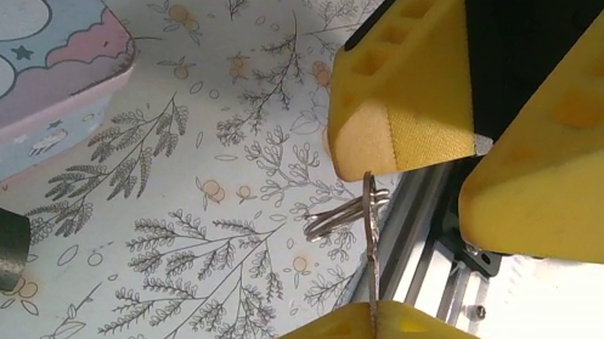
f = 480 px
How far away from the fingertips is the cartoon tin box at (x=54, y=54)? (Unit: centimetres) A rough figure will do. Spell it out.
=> Sixteen centimetres
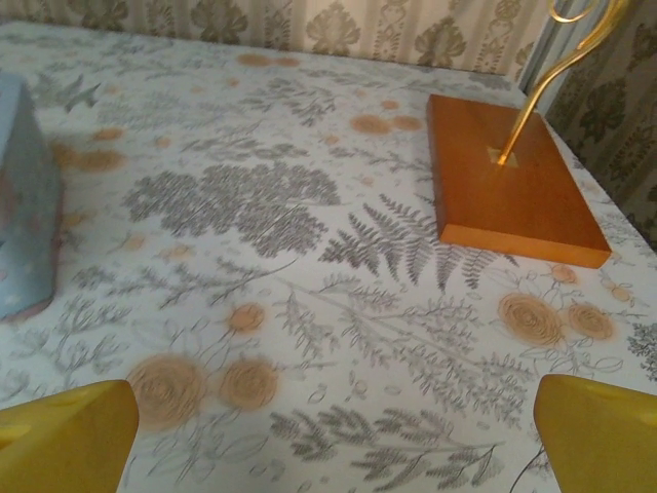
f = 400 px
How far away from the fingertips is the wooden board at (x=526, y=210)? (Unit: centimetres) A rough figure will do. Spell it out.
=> Twenty-six centimetres
